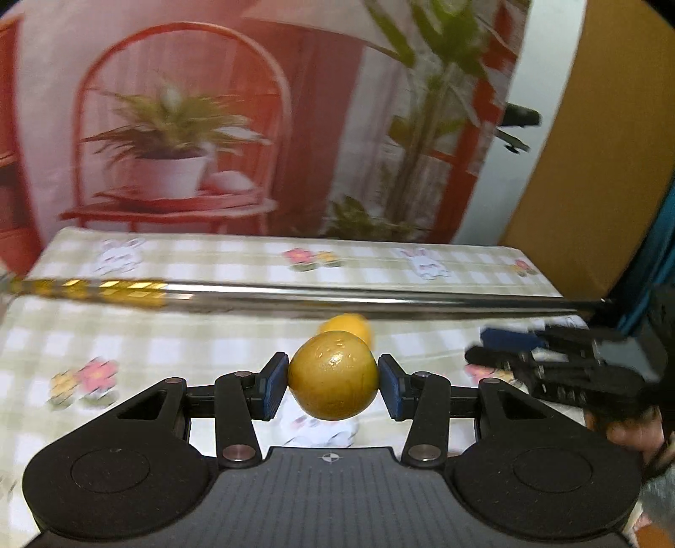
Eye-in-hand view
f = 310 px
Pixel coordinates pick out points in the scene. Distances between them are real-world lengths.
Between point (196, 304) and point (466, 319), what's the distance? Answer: ~0.332 metres
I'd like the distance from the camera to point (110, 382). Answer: ~0.217 metres
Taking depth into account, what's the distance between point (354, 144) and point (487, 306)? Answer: ~0.388 metres
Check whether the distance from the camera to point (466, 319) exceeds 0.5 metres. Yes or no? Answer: No
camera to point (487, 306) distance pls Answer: ~0.392 metres
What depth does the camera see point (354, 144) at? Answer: ~0.569 metres
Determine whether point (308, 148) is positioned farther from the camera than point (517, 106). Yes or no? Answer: No
